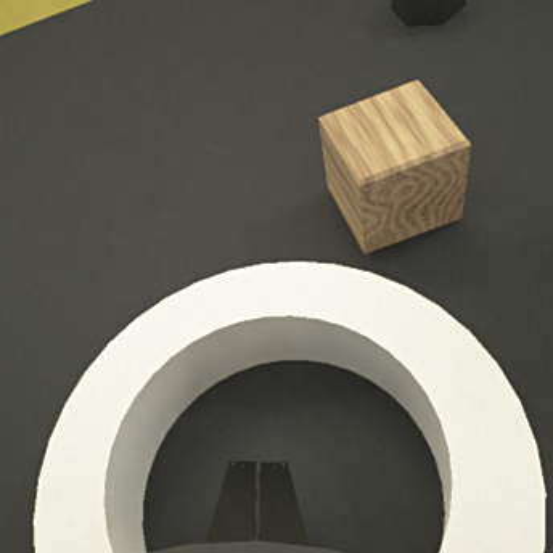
* **remaining gripper advance to the roll of tape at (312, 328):** 1.8 cm
* **which closer to hand, the cube or the point at (307, 53):** the cube
* **lateral and vertical gripper move to the roll of tape:** right 1.4 cm, up 3.1 cm
